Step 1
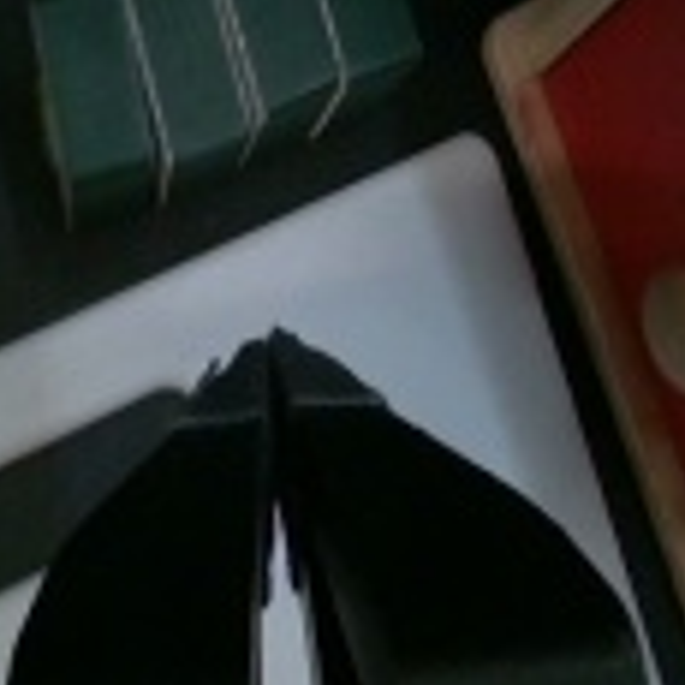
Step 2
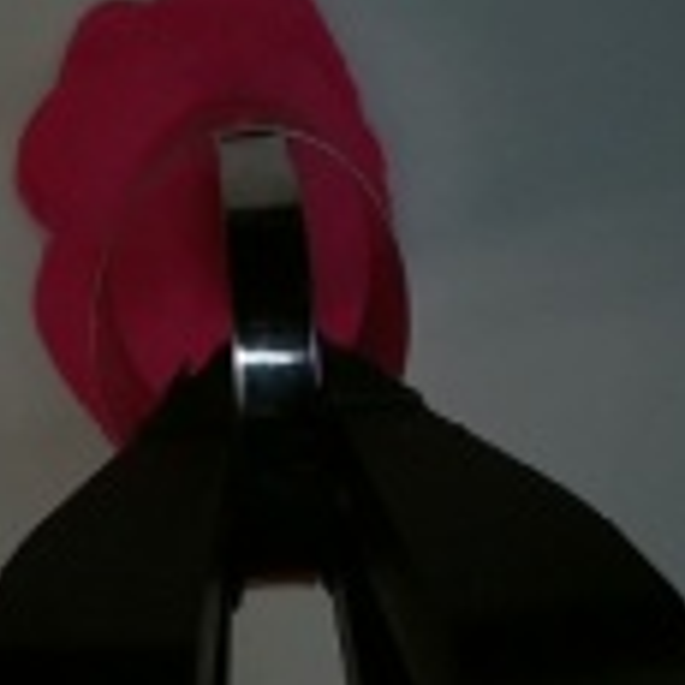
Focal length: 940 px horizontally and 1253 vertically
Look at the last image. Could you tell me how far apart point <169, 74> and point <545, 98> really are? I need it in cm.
9.2 cm
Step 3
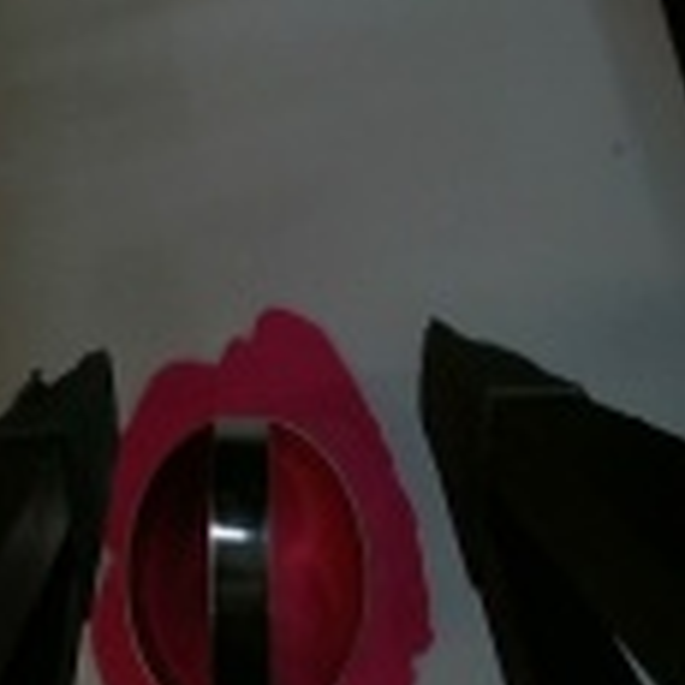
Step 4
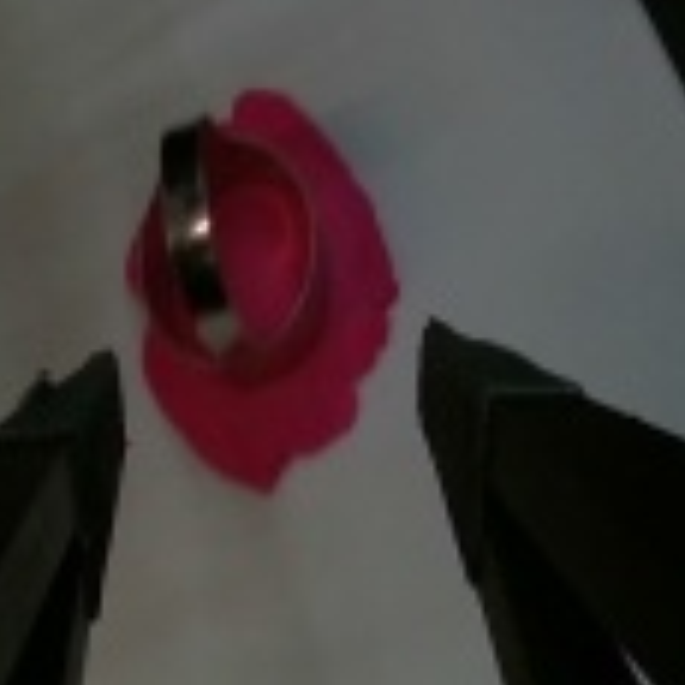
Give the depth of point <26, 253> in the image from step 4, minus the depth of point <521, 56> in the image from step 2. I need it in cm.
9.6 cm
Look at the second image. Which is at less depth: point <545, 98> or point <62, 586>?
Point <62, 586>
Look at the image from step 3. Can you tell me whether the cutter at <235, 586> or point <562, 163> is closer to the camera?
The cutter at <235, 586>
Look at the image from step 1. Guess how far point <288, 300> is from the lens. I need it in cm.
24.3 cm
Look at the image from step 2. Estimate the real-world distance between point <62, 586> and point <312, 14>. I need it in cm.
15.5 cm
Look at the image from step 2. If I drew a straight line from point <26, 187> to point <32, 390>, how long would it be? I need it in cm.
3.7 cm
